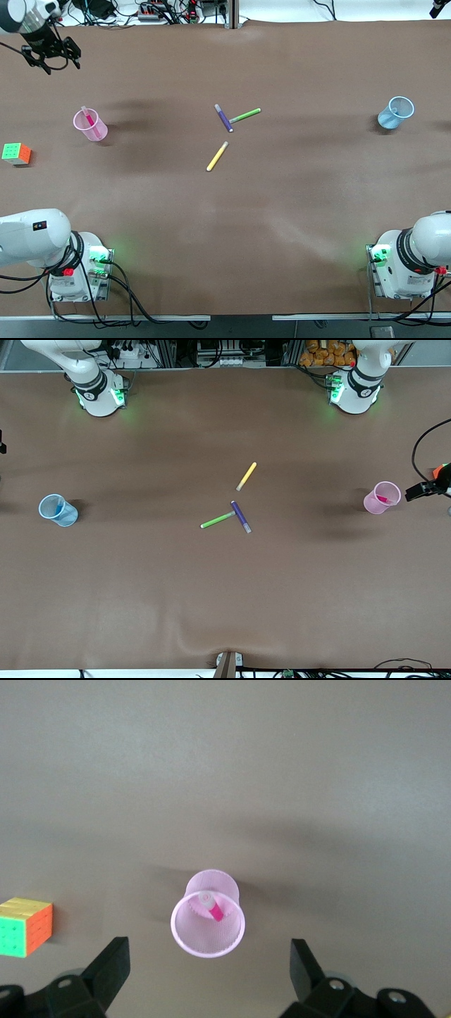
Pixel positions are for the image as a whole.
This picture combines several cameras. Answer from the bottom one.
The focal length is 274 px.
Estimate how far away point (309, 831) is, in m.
0.40
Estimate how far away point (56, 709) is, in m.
0.36
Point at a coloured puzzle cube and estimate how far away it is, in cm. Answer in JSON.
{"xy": [26, 927], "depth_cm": 38.0}
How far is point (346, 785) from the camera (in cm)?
38.5
